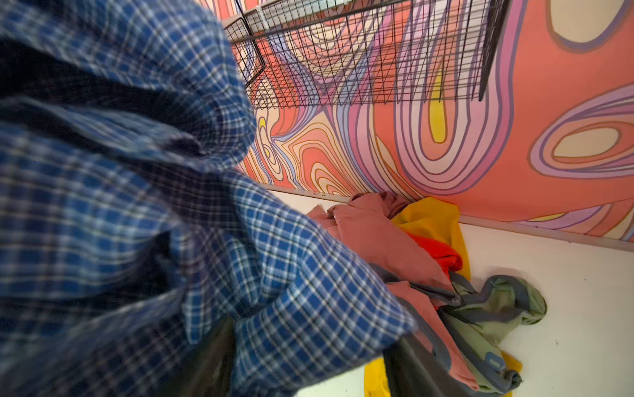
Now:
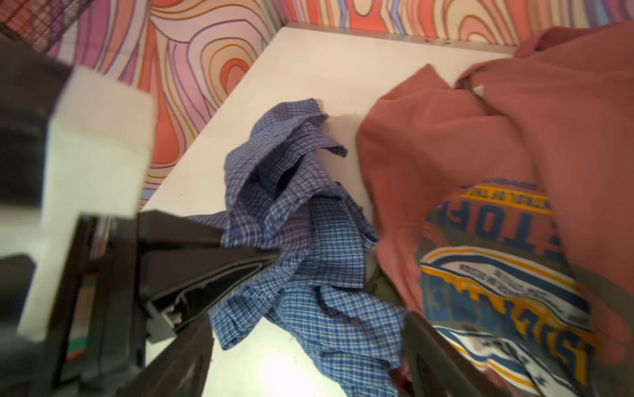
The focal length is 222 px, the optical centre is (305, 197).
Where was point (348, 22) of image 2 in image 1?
[273, 182]
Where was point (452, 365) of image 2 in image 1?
on the gripper
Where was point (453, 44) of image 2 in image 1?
[326, 196]
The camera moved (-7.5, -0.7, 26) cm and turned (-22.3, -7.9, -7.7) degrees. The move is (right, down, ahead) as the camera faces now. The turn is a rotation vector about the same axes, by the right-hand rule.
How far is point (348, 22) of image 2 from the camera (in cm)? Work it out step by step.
Same point in image 1: (273, 182)
Lens distortion: small, but non-square pixels can throw off triangulation
Estimated depth ≈ 49.9 cm
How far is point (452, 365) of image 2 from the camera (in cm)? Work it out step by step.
Same point in image 1: it moves with the camera, so can't triangulate
Estimated depth ≈ 6.5 cm
